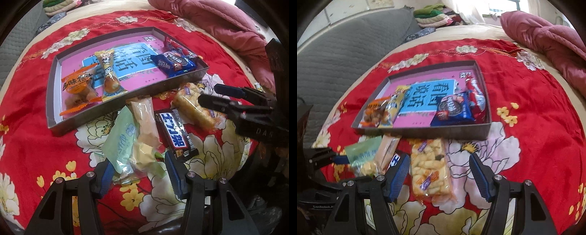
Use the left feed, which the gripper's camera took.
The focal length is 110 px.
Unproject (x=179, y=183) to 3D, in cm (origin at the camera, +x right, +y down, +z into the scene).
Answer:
(2.6, 4.2, 6.7)

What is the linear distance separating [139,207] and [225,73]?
35.3 centimetres

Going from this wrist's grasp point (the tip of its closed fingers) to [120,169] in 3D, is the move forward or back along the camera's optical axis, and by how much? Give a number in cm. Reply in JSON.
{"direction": "back", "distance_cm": 2.2}

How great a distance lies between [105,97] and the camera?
0.502 ft

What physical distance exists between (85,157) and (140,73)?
0.165 meters

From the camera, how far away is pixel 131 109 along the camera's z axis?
0.149m

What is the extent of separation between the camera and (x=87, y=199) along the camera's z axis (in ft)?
0.154

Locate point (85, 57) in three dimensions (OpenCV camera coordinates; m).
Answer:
(-0.138, -0.164, 0.212)

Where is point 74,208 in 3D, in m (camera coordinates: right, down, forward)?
(-0.086, 0.108, 0.092)

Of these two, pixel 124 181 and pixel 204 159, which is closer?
pixel 124 181

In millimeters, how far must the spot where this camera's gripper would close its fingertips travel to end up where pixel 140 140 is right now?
16

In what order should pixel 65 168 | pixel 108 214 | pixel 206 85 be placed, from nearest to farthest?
1. pixel 108 214
2. pixel 65 168
3. pixel 206 85

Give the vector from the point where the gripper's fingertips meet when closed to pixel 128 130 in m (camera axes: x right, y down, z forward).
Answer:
(-0.017, -0.027, 0.005)

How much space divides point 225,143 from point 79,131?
0.225 metres

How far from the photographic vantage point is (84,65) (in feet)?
0.652

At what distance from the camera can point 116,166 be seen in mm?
107

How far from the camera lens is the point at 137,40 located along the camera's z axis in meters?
0.247

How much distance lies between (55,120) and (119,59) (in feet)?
0.563

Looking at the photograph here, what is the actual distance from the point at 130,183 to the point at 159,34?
0.363 m

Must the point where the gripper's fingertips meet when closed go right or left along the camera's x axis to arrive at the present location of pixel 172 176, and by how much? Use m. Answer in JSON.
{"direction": "right", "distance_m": 0.025}

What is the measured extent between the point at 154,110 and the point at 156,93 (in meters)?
0.029

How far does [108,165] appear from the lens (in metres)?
0.090

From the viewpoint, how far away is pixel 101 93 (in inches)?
6.67

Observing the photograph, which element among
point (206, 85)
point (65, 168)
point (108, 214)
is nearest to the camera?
point (108, 214)

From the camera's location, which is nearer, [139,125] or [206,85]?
[139,125]

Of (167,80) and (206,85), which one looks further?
(206,85)

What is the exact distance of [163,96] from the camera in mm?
174
